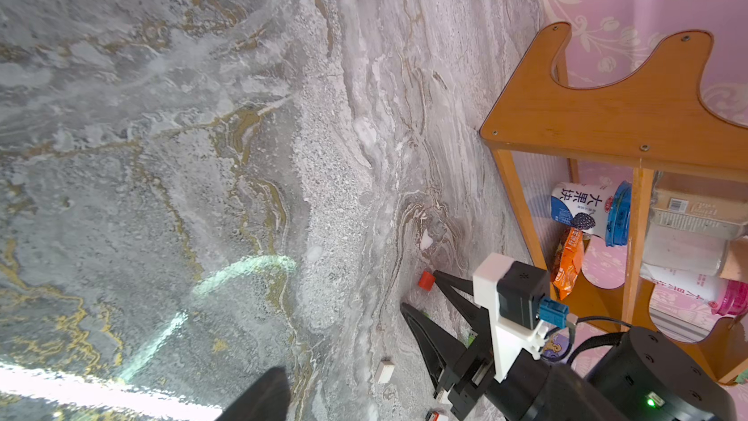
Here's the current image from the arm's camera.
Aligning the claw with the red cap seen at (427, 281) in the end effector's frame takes 9 millimetres right and 125 millimetres down.
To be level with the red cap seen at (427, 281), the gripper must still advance 195 millimetres.
